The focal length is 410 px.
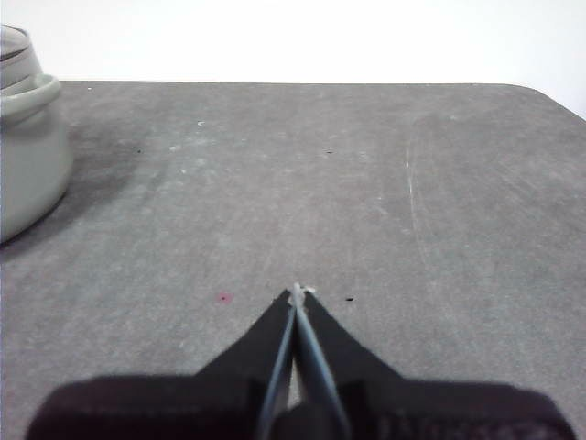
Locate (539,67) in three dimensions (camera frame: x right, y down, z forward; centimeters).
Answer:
(40.5, -25.6, 70.1)

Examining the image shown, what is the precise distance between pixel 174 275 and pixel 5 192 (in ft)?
0.45

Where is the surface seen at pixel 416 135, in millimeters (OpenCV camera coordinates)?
(150, -108, 535)

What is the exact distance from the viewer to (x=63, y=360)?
24.6cm

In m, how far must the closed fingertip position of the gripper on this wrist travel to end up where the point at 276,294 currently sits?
0.16

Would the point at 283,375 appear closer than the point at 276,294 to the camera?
Yes

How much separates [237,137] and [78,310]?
30.0cm

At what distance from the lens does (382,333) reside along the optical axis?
10.47 inches

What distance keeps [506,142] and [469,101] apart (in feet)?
0.53

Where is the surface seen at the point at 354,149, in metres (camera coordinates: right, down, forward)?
(0.065, -0.083, 0.496)

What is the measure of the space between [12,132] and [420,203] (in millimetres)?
338

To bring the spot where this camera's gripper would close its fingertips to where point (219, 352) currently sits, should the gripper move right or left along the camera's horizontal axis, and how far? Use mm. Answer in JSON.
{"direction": "left", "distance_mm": 49}

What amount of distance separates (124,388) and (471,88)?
0.76 m

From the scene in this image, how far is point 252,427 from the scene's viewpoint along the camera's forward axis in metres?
0.06

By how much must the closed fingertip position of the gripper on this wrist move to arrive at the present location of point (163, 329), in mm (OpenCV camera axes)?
(-88, 45, 133)

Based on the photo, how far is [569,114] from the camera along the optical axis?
1.988 ft

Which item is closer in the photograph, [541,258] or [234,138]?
[541,258]

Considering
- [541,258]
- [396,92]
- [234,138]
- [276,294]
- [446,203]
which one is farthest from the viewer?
[396,92]

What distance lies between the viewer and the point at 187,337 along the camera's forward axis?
0.26 meters

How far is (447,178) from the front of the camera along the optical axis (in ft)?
1.44

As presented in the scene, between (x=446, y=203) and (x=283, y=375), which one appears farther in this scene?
(x=446, y=203)

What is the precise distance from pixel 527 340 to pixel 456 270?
2.75 inches

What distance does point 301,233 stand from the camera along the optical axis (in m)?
0.35

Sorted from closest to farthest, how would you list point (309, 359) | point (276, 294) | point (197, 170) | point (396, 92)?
point (309, 359) → point (276, 294) → point (197, 170) → point (396, 92)

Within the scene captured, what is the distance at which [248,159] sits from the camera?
471mm

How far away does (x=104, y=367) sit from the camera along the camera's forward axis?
243mm

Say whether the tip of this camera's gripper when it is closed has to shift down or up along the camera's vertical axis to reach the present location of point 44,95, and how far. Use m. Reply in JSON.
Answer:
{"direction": "up", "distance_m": 0.111}
